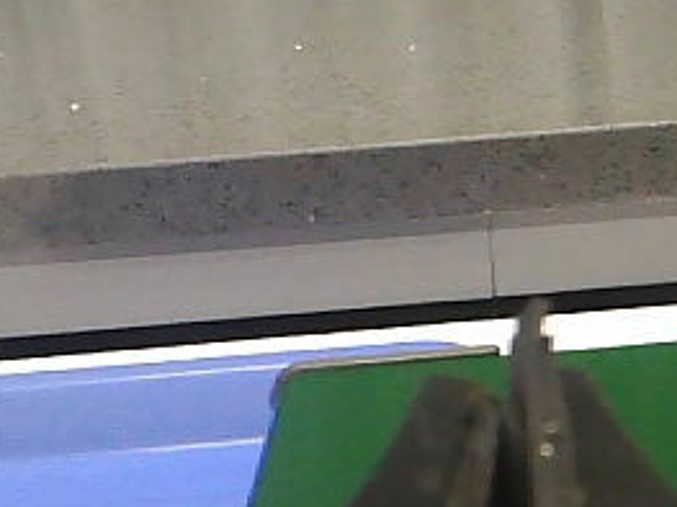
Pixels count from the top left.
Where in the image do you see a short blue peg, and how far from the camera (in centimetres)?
The camera can't see the short blue peg from here.
Which of the two, the surface at 644,346 or the ledge @ 500,96, is further from the camera?
That would be the ledge @ 500,96.
I want to know how far the surface at 75,333 is from the surface at 590,104.
Somewhere around 28.3 centimeters.
